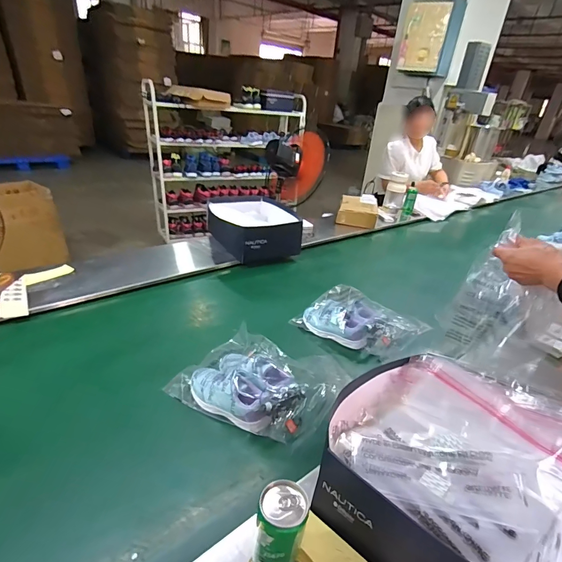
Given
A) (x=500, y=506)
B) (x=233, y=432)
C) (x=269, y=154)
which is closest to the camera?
(x=500, y=506)

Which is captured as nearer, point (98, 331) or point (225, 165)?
point (98, 331)

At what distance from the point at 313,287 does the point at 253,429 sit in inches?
24.15

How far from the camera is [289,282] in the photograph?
1.20 metres

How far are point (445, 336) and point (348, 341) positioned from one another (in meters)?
0.24

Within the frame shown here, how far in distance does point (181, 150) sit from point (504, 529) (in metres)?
2.59

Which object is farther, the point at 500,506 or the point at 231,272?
the point at 231,272

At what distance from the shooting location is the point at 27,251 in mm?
2295

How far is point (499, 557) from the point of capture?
409mm

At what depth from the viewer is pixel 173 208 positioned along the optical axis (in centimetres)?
269.7

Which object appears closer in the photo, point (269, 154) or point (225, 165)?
point (269, 154)

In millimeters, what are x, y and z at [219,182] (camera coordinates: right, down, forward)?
(-439, -690, 2743)

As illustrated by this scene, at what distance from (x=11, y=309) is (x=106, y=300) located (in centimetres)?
21.2

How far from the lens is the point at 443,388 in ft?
2.00

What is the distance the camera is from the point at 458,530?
1.416ft

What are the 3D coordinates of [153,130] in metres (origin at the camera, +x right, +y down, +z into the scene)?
(-0.827, -0.951, 2.514)

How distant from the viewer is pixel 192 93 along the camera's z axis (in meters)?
2.40

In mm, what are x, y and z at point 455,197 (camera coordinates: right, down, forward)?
(1033, -469, 2157)

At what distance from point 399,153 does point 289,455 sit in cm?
204.0

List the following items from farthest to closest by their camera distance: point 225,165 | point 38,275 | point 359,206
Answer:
point 225,165, point 359,206, point 38,275

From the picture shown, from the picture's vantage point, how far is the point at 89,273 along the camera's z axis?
1.10 meters

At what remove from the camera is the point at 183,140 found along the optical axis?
2.52 metres

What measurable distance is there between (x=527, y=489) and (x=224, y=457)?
0.47 m
